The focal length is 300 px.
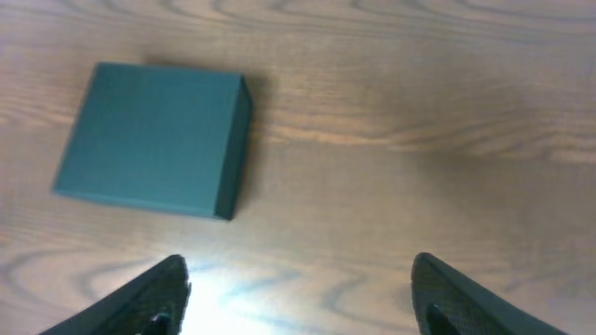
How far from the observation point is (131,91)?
0.387 meters

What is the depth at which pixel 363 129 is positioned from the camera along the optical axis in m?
0.445

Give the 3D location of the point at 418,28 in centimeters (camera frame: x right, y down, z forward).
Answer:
(20.1, -22.5, 48.9)

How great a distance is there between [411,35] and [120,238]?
21.13 inches

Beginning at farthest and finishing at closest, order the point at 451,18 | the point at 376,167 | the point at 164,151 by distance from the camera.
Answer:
the point at 451,18, the point at 376,167, the point at 164,151

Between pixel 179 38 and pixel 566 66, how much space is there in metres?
0.615

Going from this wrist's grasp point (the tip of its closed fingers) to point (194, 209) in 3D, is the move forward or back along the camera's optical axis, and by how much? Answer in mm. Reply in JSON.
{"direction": "forward", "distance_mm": 250}

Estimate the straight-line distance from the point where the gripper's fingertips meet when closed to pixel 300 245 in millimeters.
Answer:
318

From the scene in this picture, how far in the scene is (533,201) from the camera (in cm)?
40.4

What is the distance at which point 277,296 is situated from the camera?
388 millimetres

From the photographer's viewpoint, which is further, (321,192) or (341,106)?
(341,106)

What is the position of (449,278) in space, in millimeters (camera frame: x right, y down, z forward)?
(38, 28, 74)

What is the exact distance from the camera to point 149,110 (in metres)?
0.379

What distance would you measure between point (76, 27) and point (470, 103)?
26.26 inches

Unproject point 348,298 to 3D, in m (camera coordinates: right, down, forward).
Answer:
(0.068, 0.168, 0.383)

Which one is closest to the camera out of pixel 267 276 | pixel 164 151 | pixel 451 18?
pixel 164 151

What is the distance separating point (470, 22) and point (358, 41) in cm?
18.7

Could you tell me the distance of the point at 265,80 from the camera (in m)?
0.477

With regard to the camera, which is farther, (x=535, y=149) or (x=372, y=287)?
(x=535, y=149)

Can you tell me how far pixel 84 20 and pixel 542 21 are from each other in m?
0.771

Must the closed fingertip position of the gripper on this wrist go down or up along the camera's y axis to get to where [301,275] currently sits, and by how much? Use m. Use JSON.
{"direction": "down", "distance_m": 0.109}

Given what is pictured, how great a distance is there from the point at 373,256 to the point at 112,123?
375mm

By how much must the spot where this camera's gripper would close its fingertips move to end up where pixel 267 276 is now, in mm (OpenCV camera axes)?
(-36, 110, 301)

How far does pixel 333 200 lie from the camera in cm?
41.9

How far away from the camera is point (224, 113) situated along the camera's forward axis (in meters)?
0.374

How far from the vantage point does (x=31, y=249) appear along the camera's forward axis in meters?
0.420
